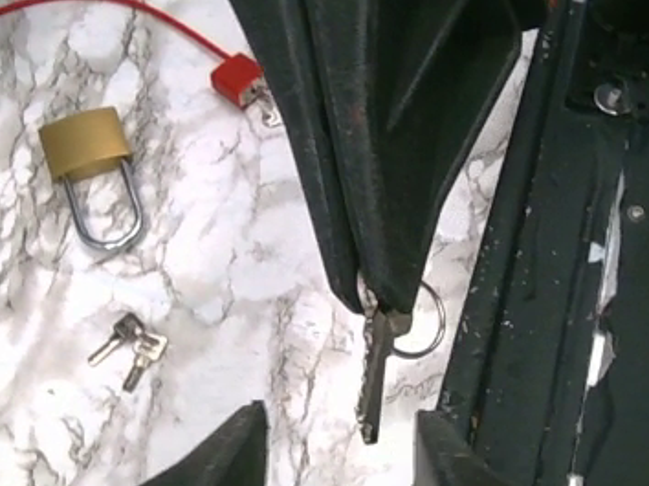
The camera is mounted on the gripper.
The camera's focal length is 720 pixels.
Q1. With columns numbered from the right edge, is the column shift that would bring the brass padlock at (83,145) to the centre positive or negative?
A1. negative

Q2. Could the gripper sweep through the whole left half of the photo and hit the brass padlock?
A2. yes

